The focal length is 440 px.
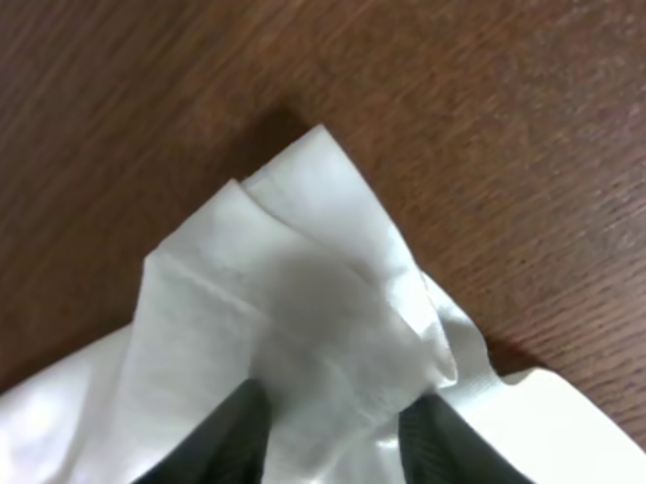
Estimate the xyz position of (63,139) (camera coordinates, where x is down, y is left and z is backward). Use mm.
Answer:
(-28, 71, -121)

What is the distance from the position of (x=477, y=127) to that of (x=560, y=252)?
3.2cm

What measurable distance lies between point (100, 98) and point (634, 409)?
5.89 inches

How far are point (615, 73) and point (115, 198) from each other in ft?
0.399

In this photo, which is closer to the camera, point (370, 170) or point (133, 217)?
point (370, 170)

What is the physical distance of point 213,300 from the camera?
0.103m

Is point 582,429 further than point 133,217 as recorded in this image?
No

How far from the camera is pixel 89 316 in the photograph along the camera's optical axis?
134 millimetres

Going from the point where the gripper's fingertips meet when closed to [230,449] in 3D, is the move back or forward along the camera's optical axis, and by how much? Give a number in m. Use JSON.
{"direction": "back", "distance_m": 0.027}

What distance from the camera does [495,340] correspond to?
0.101 metres

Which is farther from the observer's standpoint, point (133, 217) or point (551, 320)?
point (133, 217)

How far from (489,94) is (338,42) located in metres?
0.034

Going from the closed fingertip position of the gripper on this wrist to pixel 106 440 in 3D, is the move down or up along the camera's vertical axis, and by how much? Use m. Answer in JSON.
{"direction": "down", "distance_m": 0.022}

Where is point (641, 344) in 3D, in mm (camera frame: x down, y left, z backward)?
(22, -69, -92)

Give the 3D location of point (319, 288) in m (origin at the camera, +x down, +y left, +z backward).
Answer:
(0.010, 0.001, -0.098)

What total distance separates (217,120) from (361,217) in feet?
0.143

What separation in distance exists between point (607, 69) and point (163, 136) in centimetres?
10.0

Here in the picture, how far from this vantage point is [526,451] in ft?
0.308

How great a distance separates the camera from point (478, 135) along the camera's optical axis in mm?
91

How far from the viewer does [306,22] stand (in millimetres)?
95

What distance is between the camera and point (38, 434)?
0.139 metres

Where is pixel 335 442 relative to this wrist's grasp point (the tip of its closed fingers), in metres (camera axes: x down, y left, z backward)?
(0.013, -0.001, -0.008)

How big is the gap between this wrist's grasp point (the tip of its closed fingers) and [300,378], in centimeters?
1.0

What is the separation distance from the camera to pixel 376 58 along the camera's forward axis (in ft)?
0.305

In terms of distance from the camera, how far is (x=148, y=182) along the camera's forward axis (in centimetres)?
11.6
